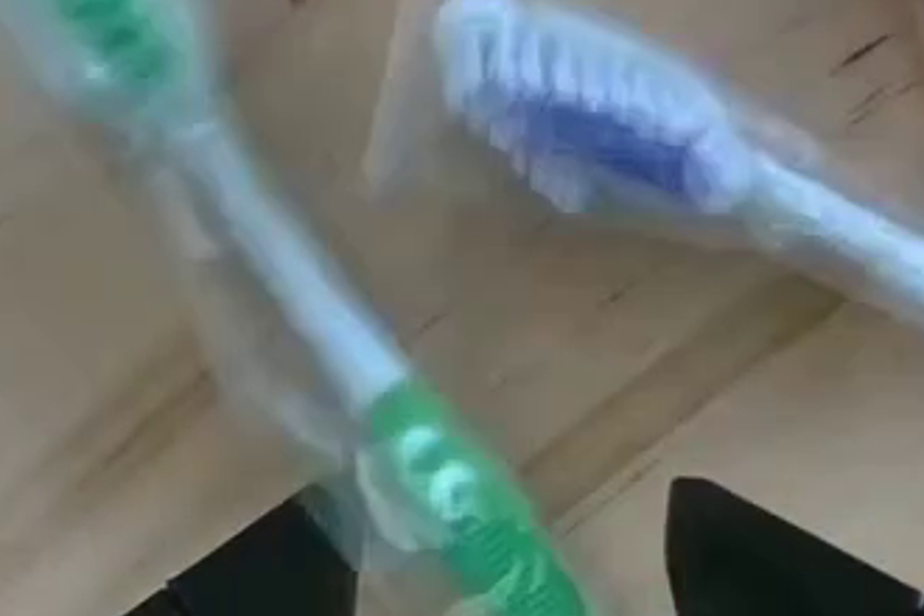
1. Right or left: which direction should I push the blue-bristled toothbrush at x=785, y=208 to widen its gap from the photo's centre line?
right
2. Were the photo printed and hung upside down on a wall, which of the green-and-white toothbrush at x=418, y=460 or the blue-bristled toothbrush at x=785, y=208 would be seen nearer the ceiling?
the green-and-white toothbrush
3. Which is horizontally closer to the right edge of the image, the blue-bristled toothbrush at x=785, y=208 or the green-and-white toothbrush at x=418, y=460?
the blue-bristled toothbrush
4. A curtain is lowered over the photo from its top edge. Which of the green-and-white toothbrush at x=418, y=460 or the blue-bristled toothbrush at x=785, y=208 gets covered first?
the blue-bristled toothbrush
